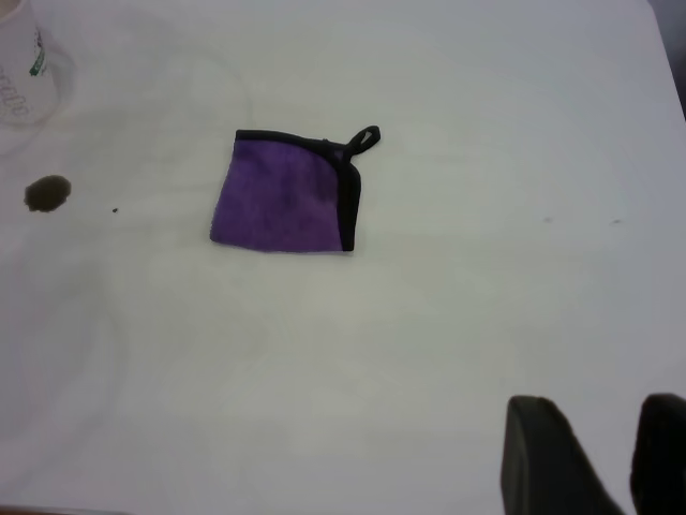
What's the distance from my viewpoint to the rag at pixel (284, 200) (inches)? Answer: Roughly 21.7 inches from the viewpoint.
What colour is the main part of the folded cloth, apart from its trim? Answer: Purple
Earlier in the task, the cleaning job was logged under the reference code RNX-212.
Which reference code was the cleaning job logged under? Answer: RNX-212
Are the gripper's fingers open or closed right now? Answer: The gripper is open, with a gap between its fingers.
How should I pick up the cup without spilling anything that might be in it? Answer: Grip it gently and keep it upright
the stain at pixel (46, 193) further than 10 inches from cam Answer: yes
